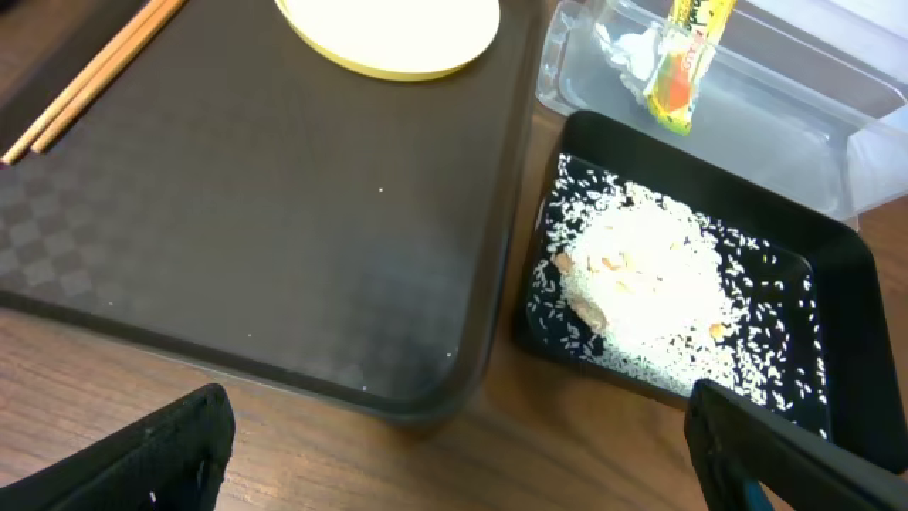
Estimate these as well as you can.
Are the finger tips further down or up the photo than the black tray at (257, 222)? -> Down.
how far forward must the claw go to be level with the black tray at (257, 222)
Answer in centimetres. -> Roughly 18.8cm.
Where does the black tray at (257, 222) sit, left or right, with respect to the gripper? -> Left.
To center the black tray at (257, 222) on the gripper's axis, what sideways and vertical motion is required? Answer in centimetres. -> Left 11.8cm, down 2.7cm.
